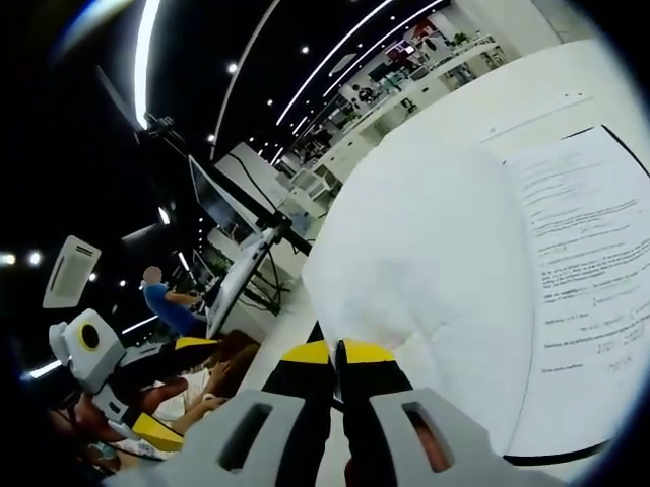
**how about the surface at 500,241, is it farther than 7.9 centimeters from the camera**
yes

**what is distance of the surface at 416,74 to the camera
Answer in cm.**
250.9

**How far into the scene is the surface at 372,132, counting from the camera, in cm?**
245.0

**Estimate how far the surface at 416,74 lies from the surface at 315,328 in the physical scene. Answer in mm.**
4011

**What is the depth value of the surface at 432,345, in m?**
0.151

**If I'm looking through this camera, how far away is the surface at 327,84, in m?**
4.475

